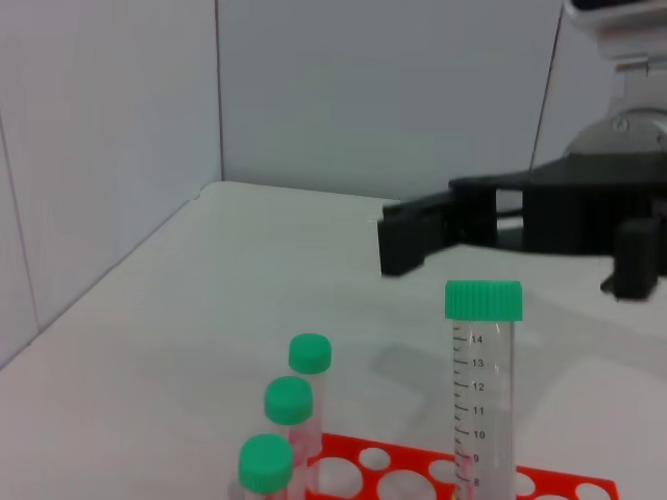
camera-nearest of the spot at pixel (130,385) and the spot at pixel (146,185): the spot at pixel (130,385)
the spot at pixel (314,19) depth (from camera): 0.713 meters
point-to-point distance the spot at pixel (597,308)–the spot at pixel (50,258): 0.468 meters
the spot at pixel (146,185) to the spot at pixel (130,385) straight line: 0.241 meters
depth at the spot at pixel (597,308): 0.580 meters
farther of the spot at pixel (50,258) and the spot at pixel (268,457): the spot at pixel (50,258)
